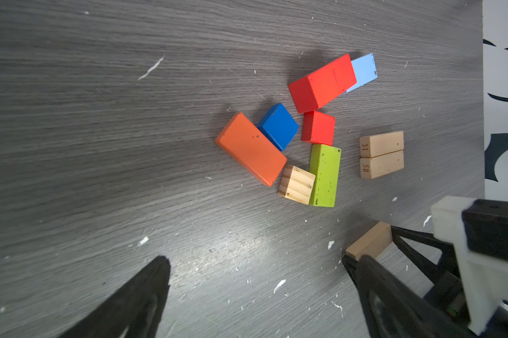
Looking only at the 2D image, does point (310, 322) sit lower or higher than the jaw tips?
lower
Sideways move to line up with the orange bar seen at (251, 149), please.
left: 0.2 in
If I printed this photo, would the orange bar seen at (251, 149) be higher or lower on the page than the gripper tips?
higher
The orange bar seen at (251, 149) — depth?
6.3 in
